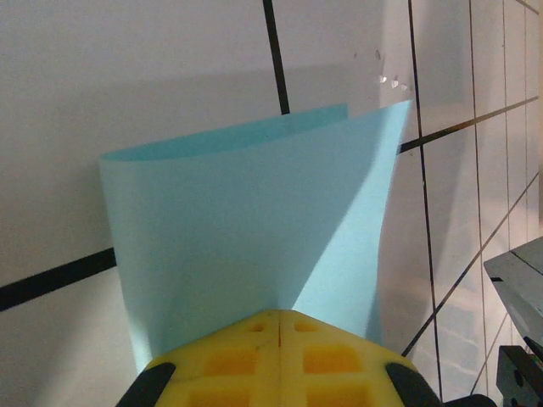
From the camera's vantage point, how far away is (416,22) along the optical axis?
0.165 m

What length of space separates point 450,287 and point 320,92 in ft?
0.550

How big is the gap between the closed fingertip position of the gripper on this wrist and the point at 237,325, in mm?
16

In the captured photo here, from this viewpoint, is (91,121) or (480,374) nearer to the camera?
(91,121)

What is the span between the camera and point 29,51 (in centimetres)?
5.7

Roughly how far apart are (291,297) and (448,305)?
16.1 centimetres

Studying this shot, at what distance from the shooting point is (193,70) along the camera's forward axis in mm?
79

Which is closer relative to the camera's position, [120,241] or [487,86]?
[120,241]

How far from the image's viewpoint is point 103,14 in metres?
0.065

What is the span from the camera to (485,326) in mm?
279

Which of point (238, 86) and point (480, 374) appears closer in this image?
point (238, 86)

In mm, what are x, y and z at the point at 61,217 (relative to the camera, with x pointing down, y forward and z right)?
(2, 61, -38)

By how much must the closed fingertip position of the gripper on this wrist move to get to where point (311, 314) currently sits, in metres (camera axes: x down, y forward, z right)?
(-0.001, 0.009, 0.011)

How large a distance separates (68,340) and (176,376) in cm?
2.2

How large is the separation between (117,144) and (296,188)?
0.046 meters

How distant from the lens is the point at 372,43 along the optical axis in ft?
0.444

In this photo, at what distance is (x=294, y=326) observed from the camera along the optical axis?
81 millimetres

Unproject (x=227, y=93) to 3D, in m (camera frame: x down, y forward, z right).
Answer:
(-0.029, 0.086, -0.011)

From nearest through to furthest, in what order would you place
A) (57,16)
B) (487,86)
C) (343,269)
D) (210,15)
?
(57,16) < (210,15) < (343,269) < (487,86)

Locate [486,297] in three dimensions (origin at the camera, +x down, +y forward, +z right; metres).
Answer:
(0.077, 0.279, 0.182)

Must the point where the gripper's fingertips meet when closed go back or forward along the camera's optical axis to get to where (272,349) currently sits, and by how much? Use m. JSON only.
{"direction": "back", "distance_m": 0.024}

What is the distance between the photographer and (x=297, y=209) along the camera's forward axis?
3.65 inches

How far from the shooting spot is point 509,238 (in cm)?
33.4

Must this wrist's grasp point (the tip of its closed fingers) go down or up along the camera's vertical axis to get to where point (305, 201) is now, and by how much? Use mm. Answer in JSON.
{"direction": "up", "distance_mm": 35}

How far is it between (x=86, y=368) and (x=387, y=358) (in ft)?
0.194

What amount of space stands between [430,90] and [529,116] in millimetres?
309

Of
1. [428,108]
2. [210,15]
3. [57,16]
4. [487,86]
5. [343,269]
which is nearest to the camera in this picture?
[57,16]
